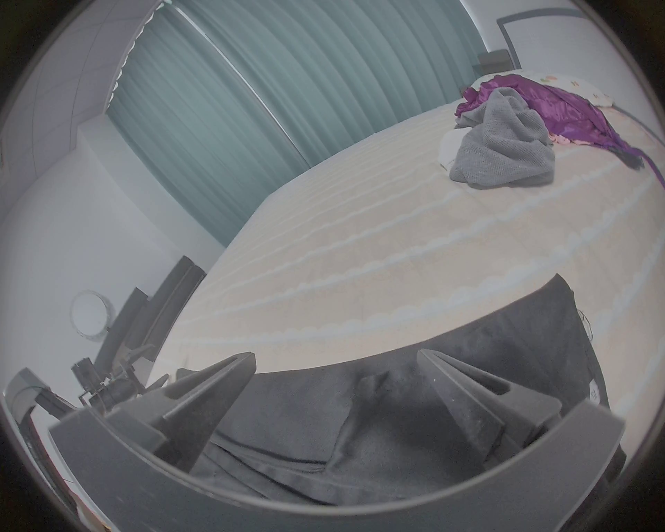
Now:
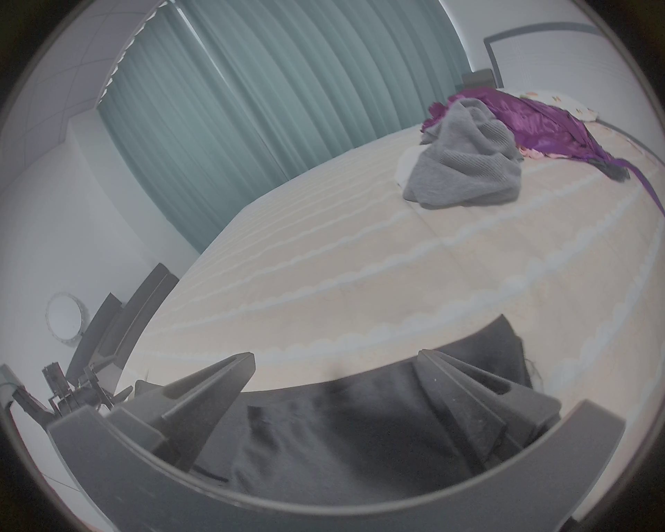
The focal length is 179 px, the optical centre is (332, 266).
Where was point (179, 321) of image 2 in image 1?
[222, 307]
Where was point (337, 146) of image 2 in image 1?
[357, 129]
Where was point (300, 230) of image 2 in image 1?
[346, 211]
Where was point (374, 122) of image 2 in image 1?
[393, 104]
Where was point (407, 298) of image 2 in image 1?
[478, 265]
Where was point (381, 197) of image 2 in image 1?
[427, 178]
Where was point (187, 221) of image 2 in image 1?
[209, 214]
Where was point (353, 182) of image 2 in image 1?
[391, 164]
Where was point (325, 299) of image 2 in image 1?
[398, 271]
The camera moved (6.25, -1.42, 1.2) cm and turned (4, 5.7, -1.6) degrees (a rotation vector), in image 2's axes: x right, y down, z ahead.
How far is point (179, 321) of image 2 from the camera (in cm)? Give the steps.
In image 1: (222, 307)
Lens distortion: too large to triangulate
Estimated depth ~ 34.7 cm
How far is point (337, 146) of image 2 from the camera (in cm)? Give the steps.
In image 1: (357, 129)
Lens distortion: too large to triangulate
Estimated depth ~ 118.8 cm
